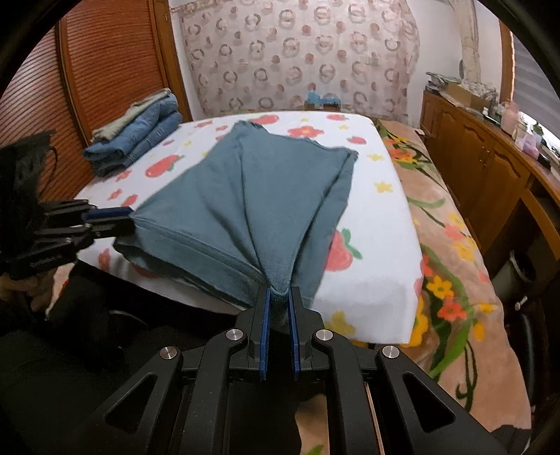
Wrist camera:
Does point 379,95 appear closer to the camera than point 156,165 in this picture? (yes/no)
No.
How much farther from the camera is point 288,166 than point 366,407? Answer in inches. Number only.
8.6
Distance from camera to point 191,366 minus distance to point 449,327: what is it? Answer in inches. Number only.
-9.4
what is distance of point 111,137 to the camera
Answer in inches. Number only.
13.6
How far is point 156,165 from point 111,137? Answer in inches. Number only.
6.2
